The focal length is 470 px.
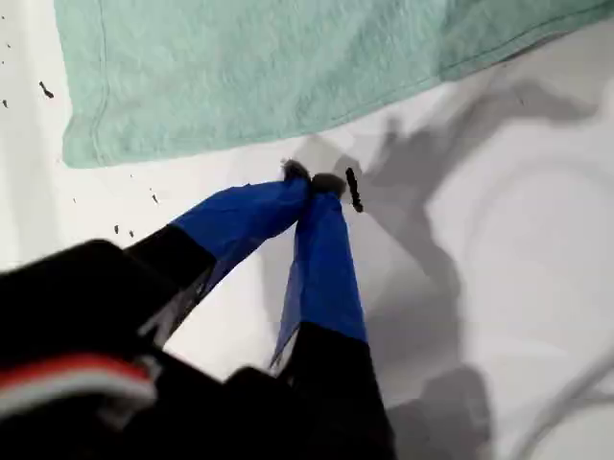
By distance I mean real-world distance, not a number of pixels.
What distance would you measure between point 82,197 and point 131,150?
0.049 meters

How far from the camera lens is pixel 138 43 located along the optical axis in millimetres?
203

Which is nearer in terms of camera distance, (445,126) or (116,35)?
(445,126)

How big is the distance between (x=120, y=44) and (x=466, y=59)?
0.147 meters

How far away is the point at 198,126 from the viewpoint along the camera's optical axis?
0.201 m

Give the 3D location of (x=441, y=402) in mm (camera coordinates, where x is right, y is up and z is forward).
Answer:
(55, -69, 188)

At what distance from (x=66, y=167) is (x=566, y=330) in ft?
0.789

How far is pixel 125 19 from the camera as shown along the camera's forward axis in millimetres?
203

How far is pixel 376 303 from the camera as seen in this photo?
0.189 meters

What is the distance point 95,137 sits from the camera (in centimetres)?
23.2

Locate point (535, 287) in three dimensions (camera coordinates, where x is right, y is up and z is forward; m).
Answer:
(0.079, -0.019, 0.162)

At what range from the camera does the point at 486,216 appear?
0.534 ft

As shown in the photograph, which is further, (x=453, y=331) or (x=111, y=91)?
(x=111, y=91)

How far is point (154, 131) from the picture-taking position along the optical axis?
0.213m

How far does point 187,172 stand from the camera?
8.43 inches

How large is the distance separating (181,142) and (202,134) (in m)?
0.013

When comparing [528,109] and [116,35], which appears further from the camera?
[116,35]

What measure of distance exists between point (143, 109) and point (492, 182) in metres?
0.151

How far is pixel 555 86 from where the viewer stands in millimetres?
145

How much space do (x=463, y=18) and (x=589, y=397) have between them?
0.133m

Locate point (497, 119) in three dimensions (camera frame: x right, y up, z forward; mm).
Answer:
(63, 36, 154)
